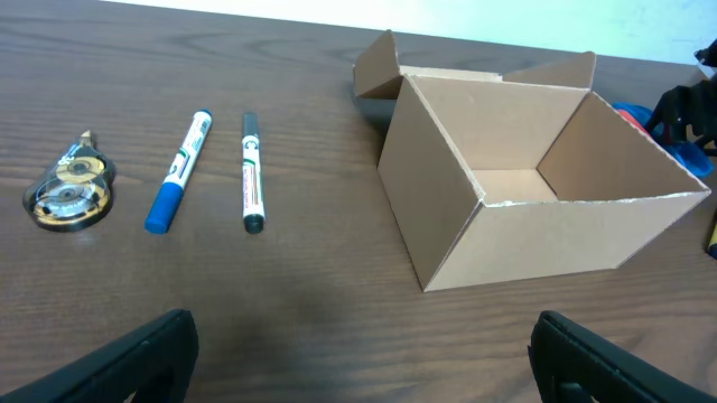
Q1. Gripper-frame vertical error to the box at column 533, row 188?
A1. Down: 79 mm.

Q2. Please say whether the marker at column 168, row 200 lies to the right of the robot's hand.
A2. No.

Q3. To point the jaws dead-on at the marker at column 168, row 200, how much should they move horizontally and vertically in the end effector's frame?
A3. Left: 139 mm / down: 42 mm.

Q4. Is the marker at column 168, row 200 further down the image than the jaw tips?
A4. No.

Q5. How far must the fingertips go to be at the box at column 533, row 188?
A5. 335 mm.

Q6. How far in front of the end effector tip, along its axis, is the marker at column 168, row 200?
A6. 164 mm.

